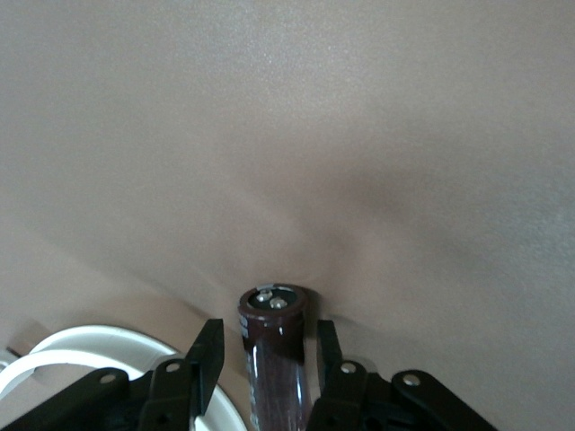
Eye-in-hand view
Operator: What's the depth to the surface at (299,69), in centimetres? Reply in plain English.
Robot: Depth: 13.6 centimeters.
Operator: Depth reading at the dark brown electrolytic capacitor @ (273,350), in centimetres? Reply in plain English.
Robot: It's roughly 14.0 centimeters from the lens.
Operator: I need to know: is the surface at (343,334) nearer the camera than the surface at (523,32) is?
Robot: no
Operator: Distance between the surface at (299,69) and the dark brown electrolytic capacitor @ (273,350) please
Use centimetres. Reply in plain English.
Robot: Roughly 11.2 centimeters.
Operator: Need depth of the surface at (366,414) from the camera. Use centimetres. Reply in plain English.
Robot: Depth: 10.5 centimeters.
